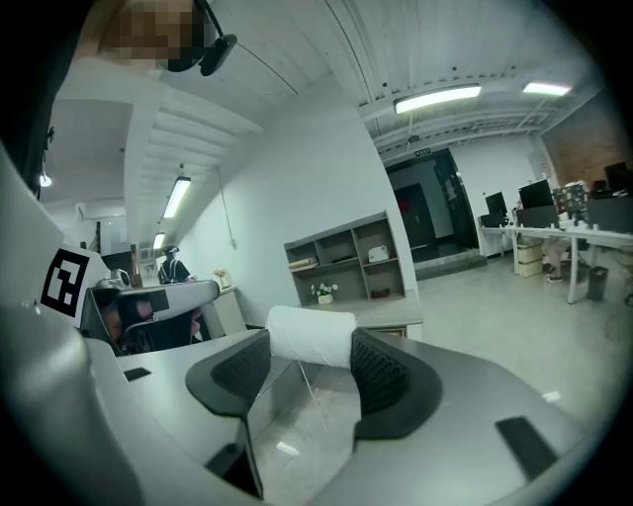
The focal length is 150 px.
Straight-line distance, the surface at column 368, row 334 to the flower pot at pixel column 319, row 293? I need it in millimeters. ~1139 millimetres
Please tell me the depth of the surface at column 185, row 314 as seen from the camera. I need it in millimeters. ~128 millimetres
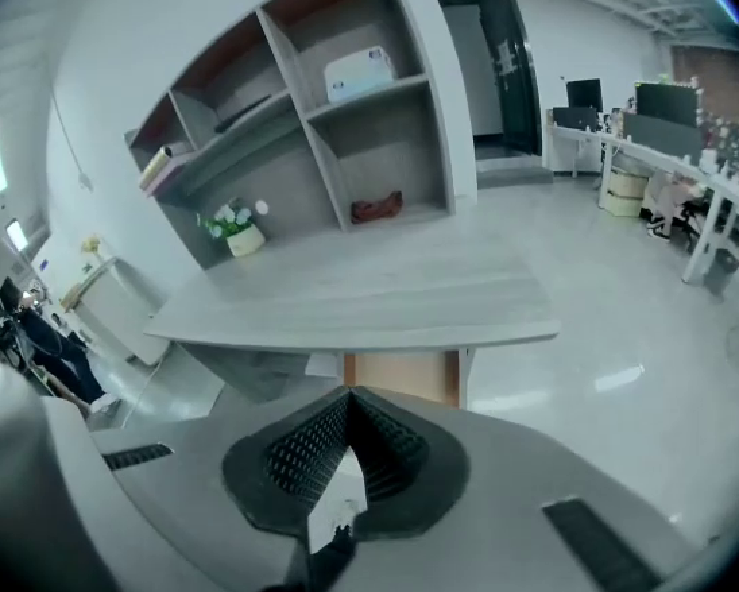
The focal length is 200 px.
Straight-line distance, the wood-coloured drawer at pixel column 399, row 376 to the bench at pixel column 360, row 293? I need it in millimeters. ~155 millimetres
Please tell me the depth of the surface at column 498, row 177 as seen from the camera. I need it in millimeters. ~2248 millimetres
